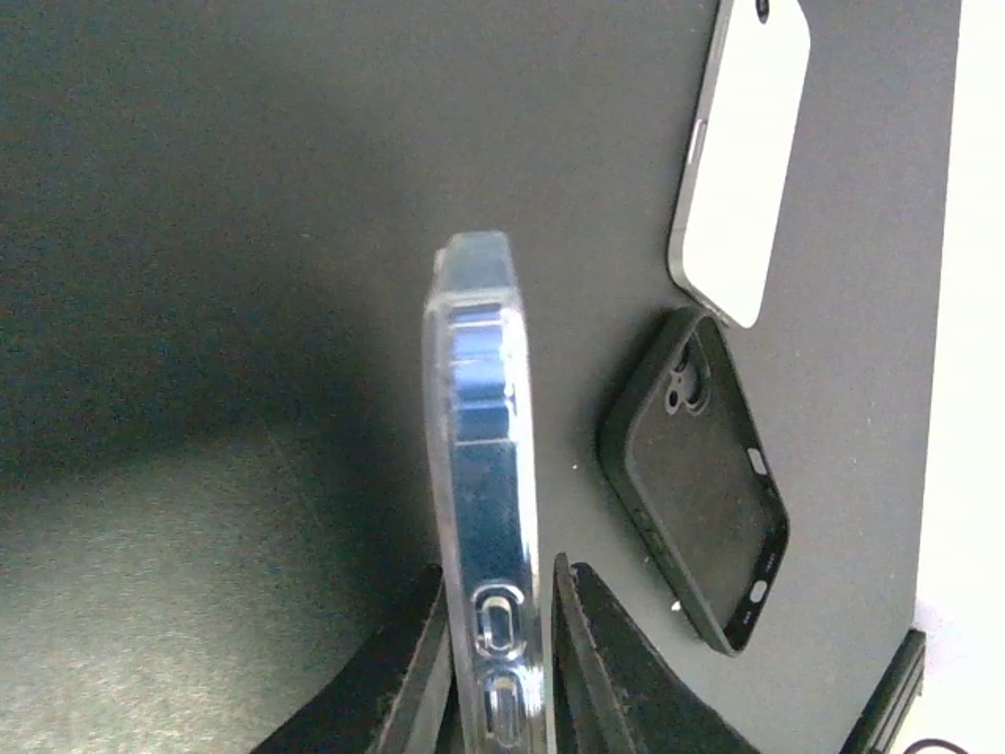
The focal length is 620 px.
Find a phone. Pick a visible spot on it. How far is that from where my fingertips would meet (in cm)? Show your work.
Where the fingertips would meet: pixel (507, 595), depth ≈ 9.6 cm
Phone: pixel (479, 428), depth ≈ 6.6 cm
Ahead = object depth - fingertip depth = 6.6 - 9.6 = -3.0 cm
Right of the fingertips ≈ -0.3 cm
Down from the fingertips ≈ -2.8 cm
Distance = √(ahead² + right² + down²) = √((-3.0)² + (-0.3)² + (-2.8)²) = 4.1 cm
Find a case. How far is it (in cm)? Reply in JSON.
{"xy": [682, 451], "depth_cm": 23.7}
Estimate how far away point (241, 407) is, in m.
0.12
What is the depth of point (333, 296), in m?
0.13
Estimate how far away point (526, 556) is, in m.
0.07
